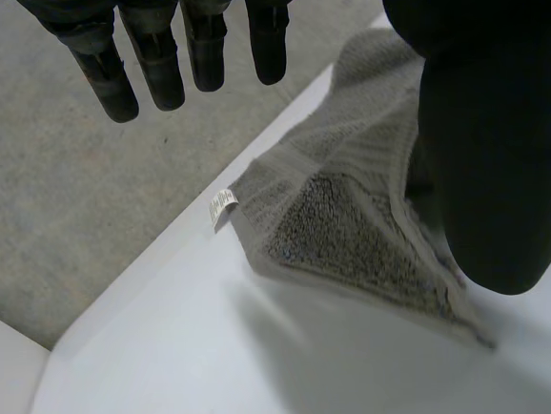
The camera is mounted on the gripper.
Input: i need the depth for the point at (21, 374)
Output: From where the picture was taken, the point at (21, 374) is about 475 mm away.
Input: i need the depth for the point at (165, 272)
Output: From where the picture was taken, the point at (165, 272) is about 437 mm away.
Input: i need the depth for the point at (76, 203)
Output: From where the picture was taken, the point at (76, 203) is about 566 mm away.
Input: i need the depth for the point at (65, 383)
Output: From where the picture was taken, the point at (65, 383) is about 409 mm away.
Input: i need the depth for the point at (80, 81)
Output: From where the picture was taken, the point at (80, 81) is about 545 mm away.
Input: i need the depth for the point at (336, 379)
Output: From where the picture was taken, the point at (336, 379) is about 158 mm away.
